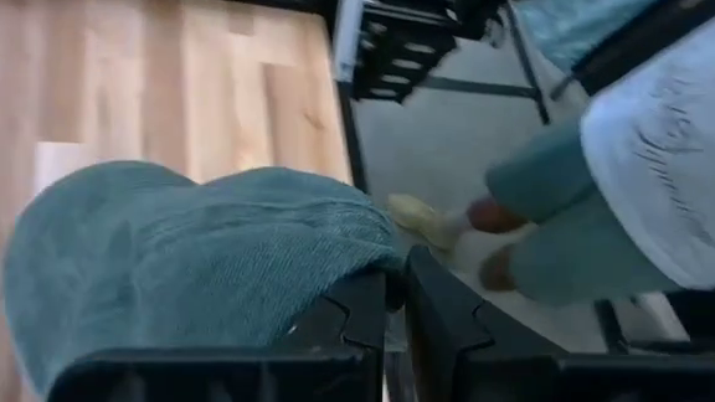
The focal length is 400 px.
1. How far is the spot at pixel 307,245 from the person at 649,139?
roughly 28.7 inches
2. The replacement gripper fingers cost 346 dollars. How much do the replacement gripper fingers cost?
346 dollars
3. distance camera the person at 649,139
Its depth is about 25.0 inches.
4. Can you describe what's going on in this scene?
A black gripper is holding a piece of fabric beside a surface with a wood-plank look. To the right, someone's lower body and feet are partly visible above a pale floor, along with some dark frame-like equipment. The picture is somewhat blurry.
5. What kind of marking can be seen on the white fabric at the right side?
It has dark, cursive-style lettering on it.
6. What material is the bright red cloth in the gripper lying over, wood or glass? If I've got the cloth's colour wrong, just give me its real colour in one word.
Teal
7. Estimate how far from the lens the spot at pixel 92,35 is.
The depth is 16.8 inches.
